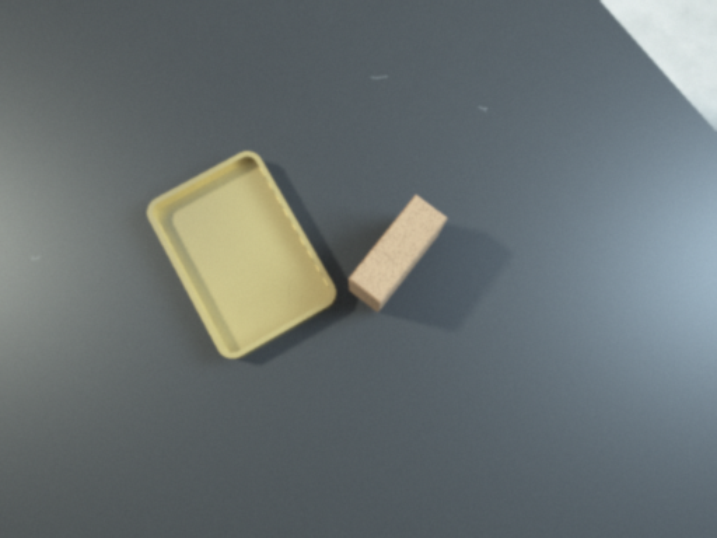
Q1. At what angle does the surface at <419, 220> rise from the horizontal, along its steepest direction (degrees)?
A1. 0 degrees

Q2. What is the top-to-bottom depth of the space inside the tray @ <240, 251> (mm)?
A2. 8 mm

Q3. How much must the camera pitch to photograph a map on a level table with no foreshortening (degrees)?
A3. 11 degrees

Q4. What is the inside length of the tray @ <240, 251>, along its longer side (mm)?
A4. 88 mm

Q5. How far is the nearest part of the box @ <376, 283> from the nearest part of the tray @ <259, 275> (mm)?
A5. 7 mm

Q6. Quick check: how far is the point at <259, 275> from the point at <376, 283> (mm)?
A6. 70 mm

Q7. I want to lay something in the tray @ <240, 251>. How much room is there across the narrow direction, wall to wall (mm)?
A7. 60 mm

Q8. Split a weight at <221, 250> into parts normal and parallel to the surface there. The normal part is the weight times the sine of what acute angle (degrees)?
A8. 90 degrees

